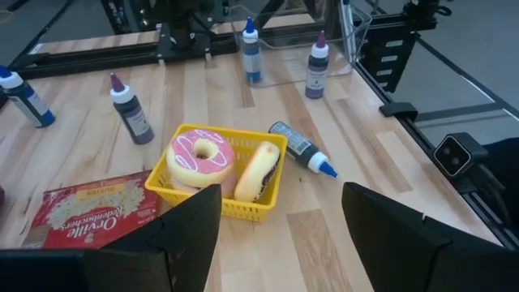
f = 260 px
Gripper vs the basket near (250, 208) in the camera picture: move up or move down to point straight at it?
down
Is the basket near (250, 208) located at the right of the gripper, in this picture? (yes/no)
no
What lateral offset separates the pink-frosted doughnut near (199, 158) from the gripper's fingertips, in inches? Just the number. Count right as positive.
-3.5
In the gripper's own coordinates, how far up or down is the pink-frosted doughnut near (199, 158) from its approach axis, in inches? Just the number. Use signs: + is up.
-2.8
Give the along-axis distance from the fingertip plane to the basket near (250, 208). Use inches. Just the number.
6.0
